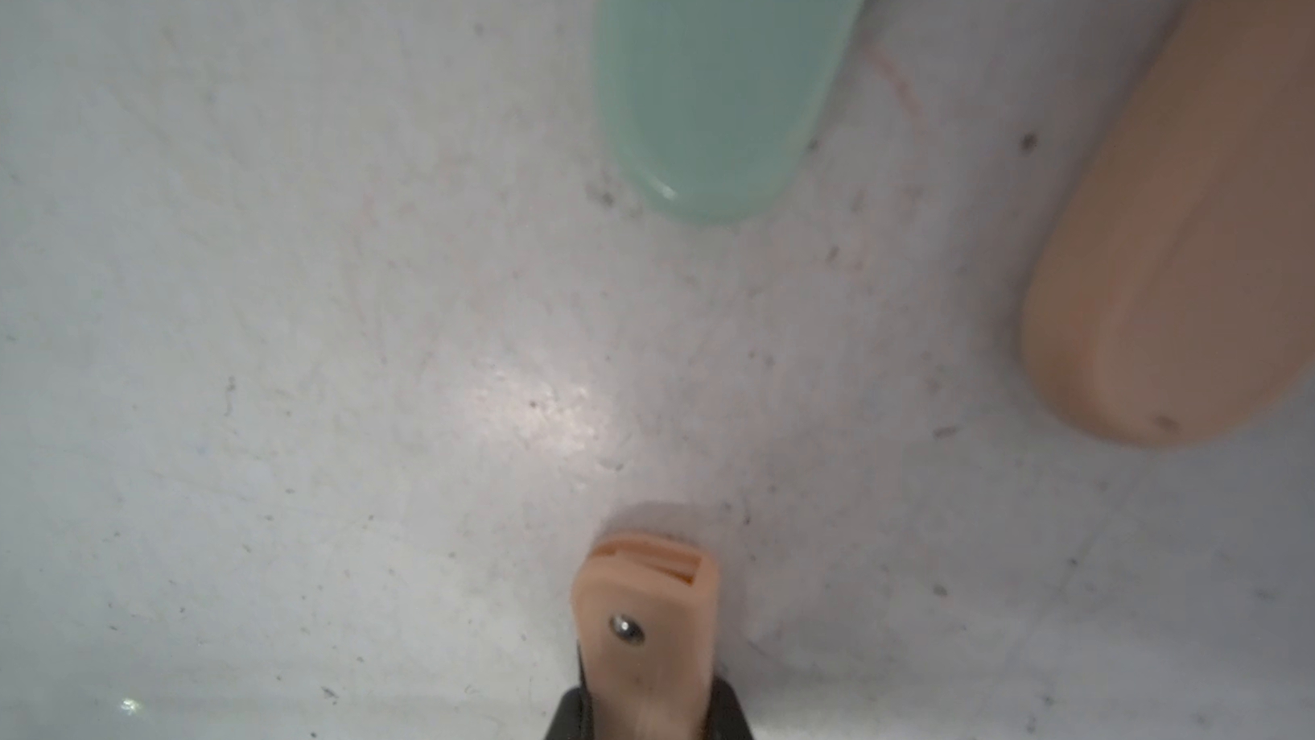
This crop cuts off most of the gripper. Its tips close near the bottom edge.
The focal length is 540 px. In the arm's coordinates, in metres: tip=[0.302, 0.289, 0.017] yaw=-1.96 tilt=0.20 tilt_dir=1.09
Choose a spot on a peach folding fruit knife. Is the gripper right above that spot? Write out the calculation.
Peach folding fruit knife: at (645, 680)
Where the gripper would land: (651, 717)
Error right in the image ≈ 0.000 m
Error up in the image ≈ 0.017 m
Image right, in the arm's axes = (cos(yaw), sin(yaw)) = (cos(-1.96), sin(-1.96)) = (-0.379, -0.925)
Image up, in the arm's axes = (-sin(yaw), cos(yaw)) = (0.925, -0.379)
Move = error right × image right + error up × image up = 0.000 × (-0.379, -0.925) + 0.017 × (0.925, -0.379) = (0.016, -0.006) m
New position = tip + move = (0.302, 0.289) + (0.016, -0.006) = (0.318, 0.283) m
Length of the move = √(0.016² + (-0.006)²) = 0.017 m
Lined up (within 0.02 m)? 0.017 < 0.02, so yes
